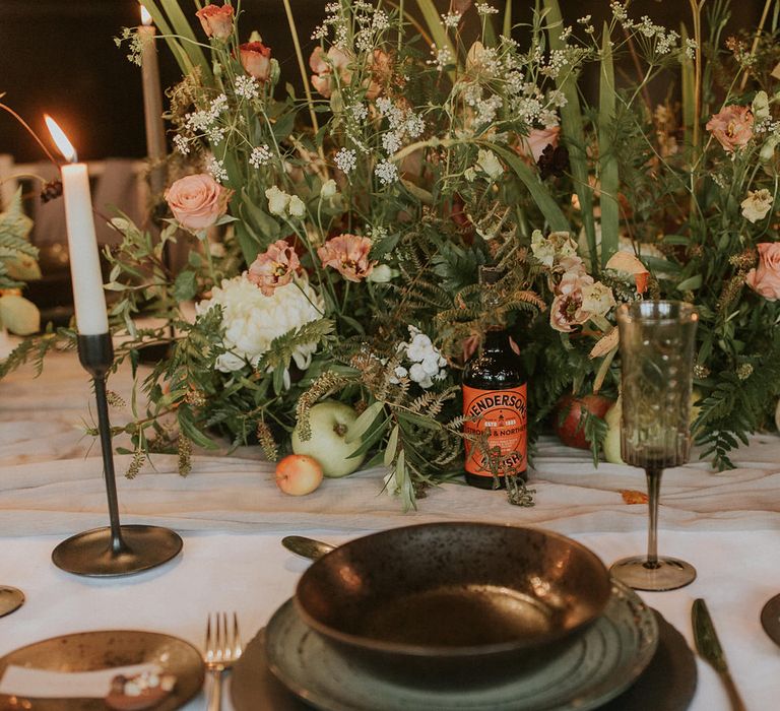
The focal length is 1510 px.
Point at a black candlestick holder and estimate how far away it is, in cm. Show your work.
Position in the image: (115, 536)
Endpoints: (94, 335), (119, 575)
Size in the image = sqrt((119 - 94)^2 + (575 - 335)^2) = 241 px
Real size ≈ 19.8 cm
Distance from the camera = focal length * real size / size in the image = 1510 * 19.8 / 241 = 124.1 cm
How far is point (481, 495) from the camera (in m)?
1.388
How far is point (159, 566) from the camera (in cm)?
122.3
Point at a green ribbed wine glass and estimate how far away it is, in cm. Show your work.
Position in the image: (655, 421)
Endpoints: (653, 589), (659, 301)
Size in the image = sqrt((659 - 653)^2 + (589 - 301)^2) = 288 px
Real size ≈ 21.5 cm
Distance from the camera = focal length * real size / size in the image = 1510 * 21.5 / 288 = 112.7 cm
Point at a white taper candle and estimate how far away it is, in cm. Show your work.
Position in the image: (82, 242)
Endpoints: (50, 118), (94, 333)
Size in the image = sqrt((94 - 50)^2 + (333 - 118)^2) = 219 px
Real size ≈ 17.3 cm
Distance from the camera = focal length * real size / size in the image = 1510 * 17.3 / 219 = 119.3 cm
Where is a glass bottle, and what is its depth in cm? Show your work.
Position in the image: (496, 399)
Endpoints: (492, 267), (500, 487)
Size in the image = sqrt((500 - 492)^2 + (487 - 267)^2) = 220 px
Real size ≈ 20.0 cm
Distance from the camera = focal length * real size / size in the image = 1510 * 20.0 / 220 = 137.3 cm
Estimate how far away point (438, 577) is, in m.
1.067
